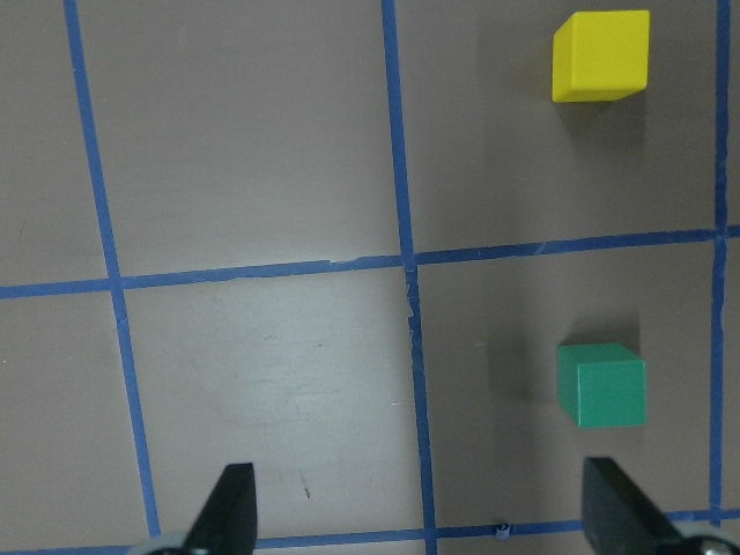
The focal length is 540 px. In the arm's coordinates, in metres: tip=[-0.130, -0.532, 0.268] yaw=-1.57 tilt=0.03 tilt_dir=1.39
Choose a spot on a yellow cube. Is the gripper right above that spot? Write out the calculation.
Yellow cube: pixel (599, 46)
Going straight down, the gripper lands at: (400, 314)
Offset right in the image ≈ 0.131 m
Offset up in the image ≈ 0.186 m
Image right, in the arm's axes = (cos(yaw), sin(yaw)) = (cos(-1.57), sin(-1.57)) = (0.001, -1.000)
Image up, in the arm's axes = (-sin(yaw), cos(yaw)) = (1.000, 0.001)
Move = offset right × image right + offset up × image up = 0.131 × (0.001, -1.000) + 0.186 × (1.000, 0.001) = (0.186, -0.131) m
Target = tip + move = (-0.130, -0.532) + (0.186, -0.131) = (0.056, -0.663) m
Length of the move = √(0.186² + (-0.131)²) = 0.228 m
Lined up (within 0.02 m)? 0.228 ≥ 0.02, so no
